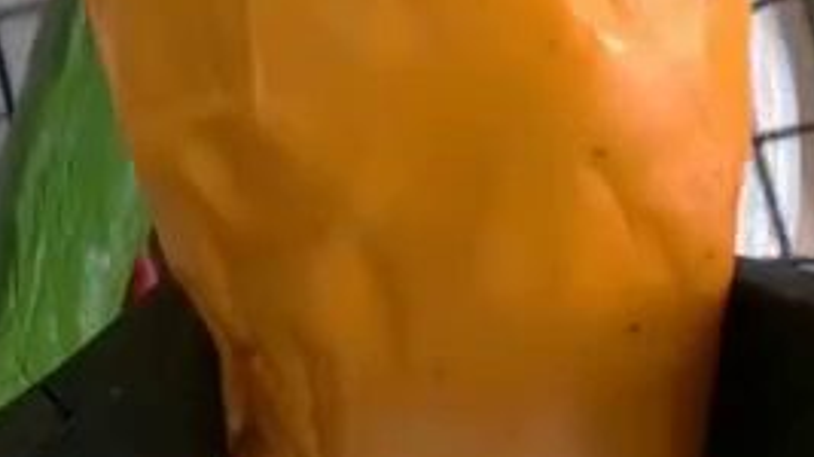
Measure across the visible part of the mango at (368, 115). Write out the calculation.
Real size ≈ 5.4 cm
Endpoints: (134, 147), (747, 65)
Size in the image = sqrt((747 - 134)^2 + (147 - 65)^2) = 618 px
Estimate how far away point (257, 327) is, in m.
0.09
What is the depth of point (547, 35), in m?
0.07
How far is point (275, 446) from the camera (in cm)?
9.2
